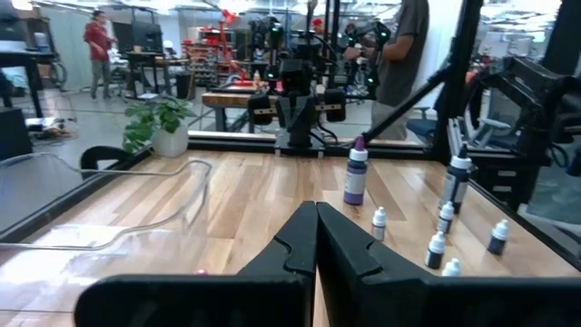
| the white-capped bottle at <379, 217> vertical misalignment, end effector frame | Down: 15.8 cm. |
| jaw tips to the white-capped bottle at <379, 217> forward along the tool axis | 27.5 cm. |
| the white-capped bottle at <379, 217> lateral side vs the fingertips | Right. |
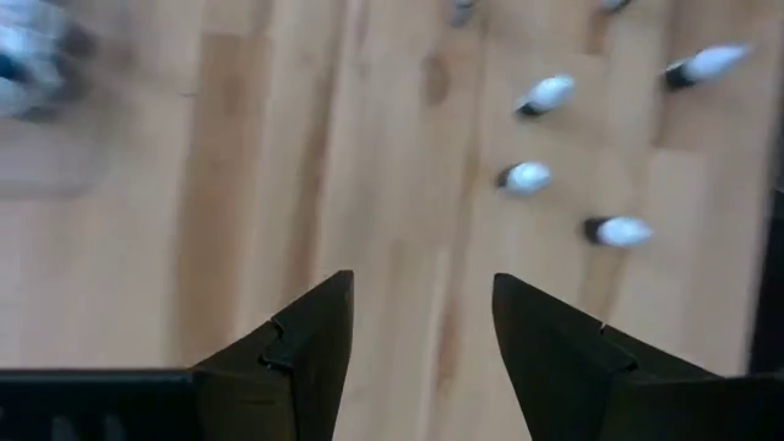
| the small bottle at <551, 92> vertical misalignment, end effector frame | Up: 4.9 cm. |
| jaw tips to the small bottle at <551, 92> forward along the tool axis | 14.1 cm. |
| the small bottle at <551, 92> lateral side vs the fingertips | Right. |
